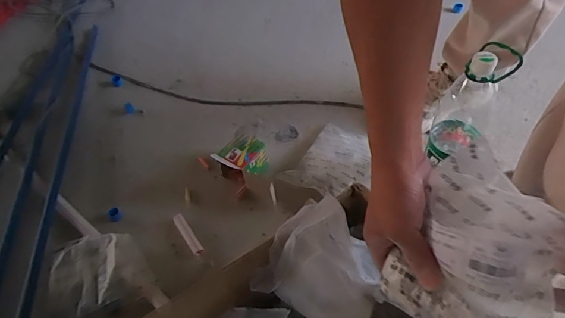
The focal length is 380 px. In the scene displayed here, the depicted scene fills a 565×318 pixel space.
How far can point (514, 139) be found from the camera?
2.876 feet

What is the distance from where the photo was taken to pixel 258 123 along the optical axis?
965 mm

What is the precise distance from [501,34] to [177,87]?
82.4 cm

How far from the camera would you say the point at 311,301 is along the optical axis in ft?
1.718

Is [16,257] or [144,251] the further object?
[16,257]

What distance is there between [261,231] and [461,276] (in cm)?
47.3

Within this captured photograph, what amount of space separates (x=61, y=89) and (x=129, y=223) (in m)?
0.579

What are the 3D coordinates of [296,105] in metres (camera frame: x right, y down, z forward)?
(0.037, -0.140, 1.004)

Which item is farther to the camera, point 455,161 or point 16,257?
point 16,257

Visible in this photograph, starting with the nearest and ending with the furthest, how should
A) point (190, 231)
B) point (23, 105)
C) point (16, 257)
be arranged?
point (190, 231) → point (16, 257) → point (23, 105)

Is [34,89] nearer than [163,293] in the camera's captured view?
No

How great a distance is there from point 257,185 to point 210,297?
354 mm

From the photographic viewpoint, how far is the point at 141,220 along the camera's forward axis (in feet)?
2.581

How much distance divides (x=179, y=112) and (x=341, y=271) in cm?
69.4

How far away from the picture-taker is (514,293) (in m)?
0.317

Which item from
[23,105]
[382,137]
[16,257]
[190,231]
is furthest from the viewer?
[23,105]

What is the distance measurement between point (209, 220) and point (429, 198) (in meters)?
0.529

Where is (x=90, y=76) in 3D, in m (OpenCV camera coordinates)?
(-0.583, -0.250, 1.159)

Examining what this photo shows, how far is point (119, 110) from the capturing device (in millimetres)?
1043

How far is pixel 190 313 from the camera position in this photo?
469 mm

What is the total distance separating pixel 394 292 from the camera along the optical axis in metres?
0.393

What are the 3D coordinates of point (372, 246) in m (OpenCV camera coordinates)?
(0.099, 0.096, 0.417)

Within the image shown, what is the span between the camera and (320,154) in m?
0.807
